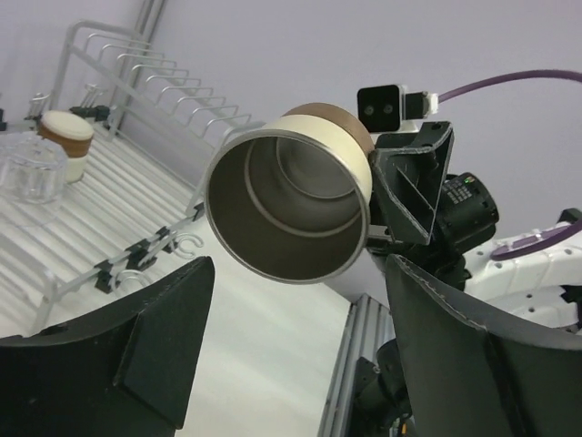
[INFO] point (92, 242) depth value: 52.6 centimetres
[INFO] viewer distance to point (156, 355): 9.2 centimetres
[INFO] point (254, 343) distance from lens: 54.7 centimetres
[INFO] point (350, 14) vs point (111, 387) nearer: point (111, 387)
